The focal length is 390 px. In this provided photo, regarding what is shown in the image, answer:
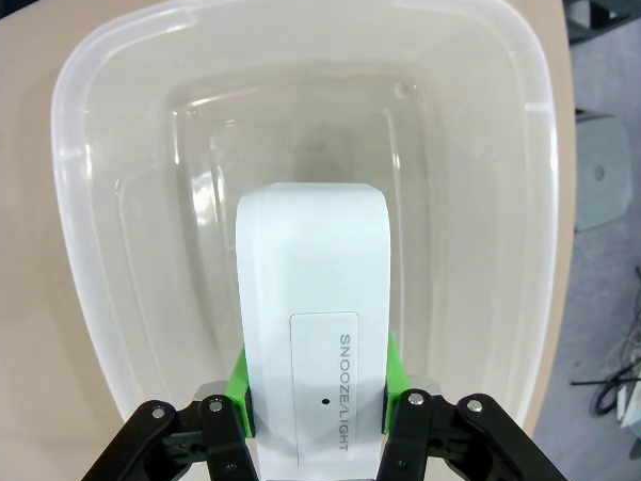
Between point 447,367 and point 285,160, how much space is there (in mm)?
188

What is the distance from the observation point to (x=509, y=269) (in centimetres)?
18.7

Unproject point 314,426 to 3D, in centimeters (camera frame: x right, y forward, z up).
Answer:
(-0.2, 11.8, -6.1)

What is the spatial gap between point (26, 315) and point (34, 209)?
94 mm

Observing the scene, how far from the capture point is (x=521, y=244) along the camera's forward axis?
0.17 meters

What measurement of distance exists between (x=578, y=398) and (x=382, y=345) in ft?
6.62

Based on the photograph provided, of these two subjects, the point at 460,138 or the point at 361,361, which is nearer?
the point at 361,361

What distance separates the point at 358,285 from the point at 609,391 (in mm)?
2213

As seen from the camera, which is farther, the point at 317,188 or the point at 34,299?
the point at 34,299

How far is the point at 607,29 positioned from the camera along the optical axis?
0.84m

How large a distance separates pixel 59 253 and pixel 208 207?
0.12m

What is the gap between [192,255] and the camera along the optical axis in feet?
0.82

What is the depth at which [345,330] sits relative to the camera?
11.1cm

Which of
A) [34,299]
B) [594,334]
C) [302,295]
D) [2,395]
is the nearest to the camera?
[302,295]

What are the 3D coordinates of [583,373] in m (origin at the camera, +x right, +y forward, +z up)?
(1.244, 1.460, -0.620)

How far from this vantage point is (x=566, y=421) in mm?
1550

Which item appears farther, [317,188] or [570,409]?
[570,409]

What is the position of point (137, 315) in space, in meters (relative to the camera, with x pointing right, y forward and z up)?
(-0.092, 0.179, -0.037)

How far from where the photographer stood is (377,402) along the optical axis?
0.12 meters

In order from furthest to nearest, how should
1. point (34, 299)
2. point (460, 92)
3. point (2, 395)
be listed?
1. point (2, 395)
2. point (34, 299)
3. point (460, 92)

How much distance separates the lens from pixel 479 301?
222mm

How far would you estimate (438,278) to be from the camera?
26.2 centimetres

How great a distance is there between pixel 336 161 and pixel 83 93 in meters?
0.15
